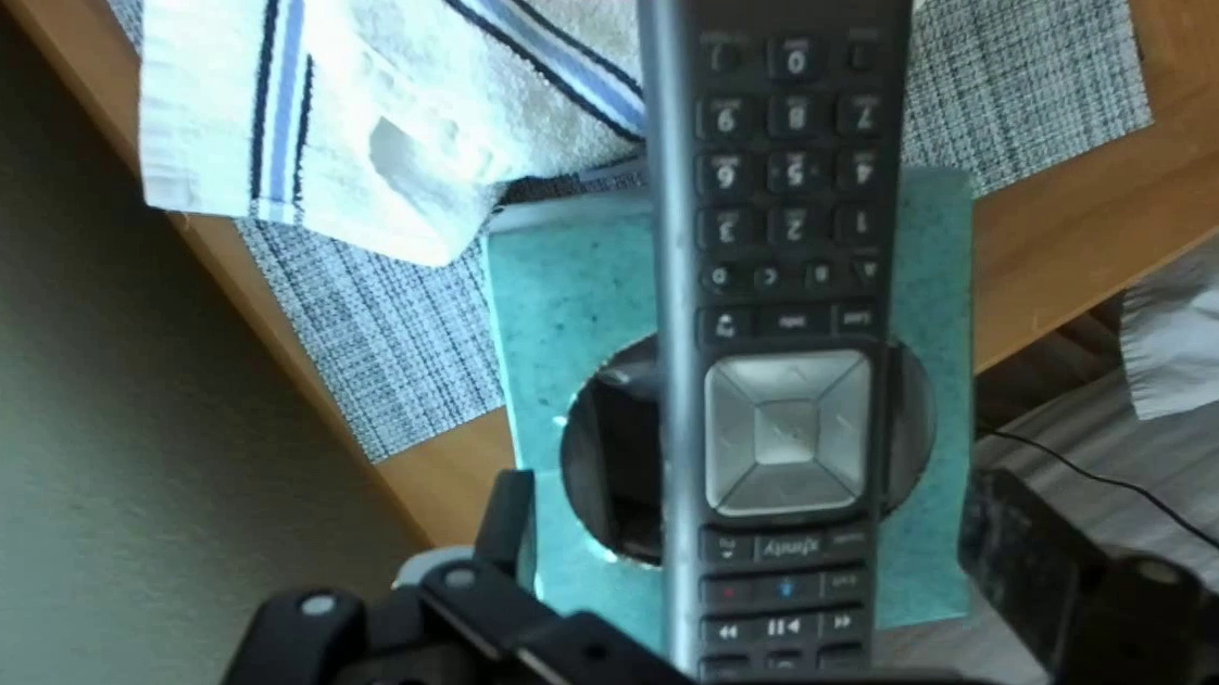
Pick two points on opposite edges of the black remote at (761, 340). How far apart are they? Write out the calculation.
Actual size: about 4.3 cm
Edges: (658, 340), (887, 340)
Apparent size = 887 - 658 = 229 px
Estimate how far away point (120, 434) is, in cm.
27.3
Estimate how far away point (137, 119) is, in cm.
26.7
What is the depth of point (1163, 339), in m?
0.552
